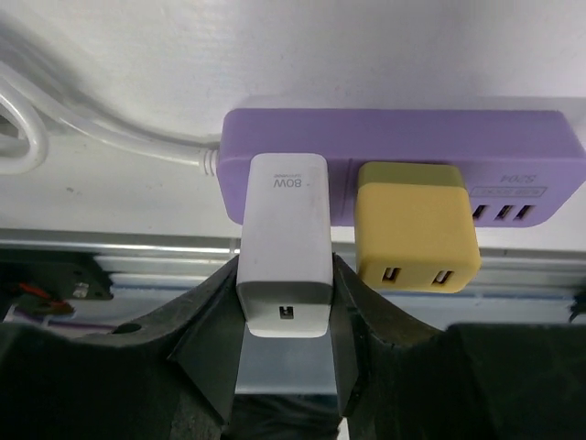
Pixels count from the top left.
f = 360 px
Input: How far forward, along the gripper's axis, is the purple power strip from the tips of the jaws (centimetres)?
Output: 3.2 centimeters
Input: Measure the sideways offset of the purple power strip from the jaws. (in centimetres)
Output: 9.5 centimeters right
Input: Side of the yellow plug @ (416, 233) with respect to the end effector: left or right?
Output: Right
Input: How far is it from the fingertips to the white plug @ (286, 272) (centimetres)?
Output: 3.4 centimeters
